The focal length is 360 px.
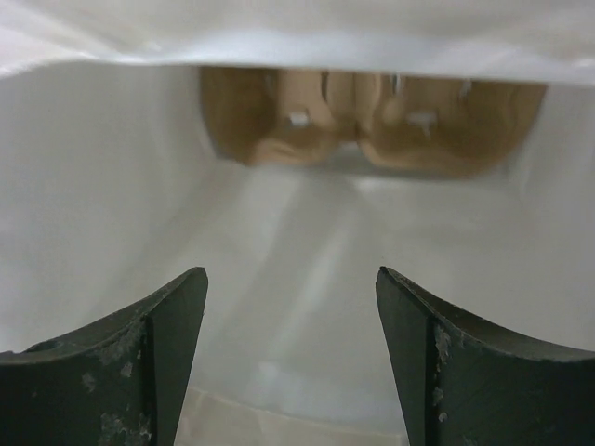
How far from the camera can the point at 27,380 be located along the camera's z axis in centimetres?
4.9

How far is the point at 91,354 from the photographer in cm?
6.6

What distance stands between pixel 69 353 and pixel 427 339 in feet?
0.262

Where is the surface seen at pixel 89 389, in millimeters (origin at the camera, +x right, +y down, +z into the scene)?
(-37, 30, 64)

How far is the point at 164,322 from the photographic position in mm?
100

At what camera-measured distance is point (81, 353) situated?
0.066 m

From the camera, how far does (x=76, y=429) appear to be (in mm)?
63

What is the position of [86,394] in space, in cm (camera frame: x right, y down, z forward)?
(-3.7, 3.0, 6.3)

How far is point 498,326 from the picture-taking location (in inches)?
3.43

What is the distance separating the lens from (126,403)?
7.8cm

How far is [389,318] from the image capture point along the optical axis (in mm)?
129

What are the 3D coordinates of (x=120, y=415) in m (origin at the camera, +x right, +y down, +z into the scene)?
(-0.036, 0.040, 0.075)

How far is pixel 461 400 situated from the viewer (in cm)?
7.4
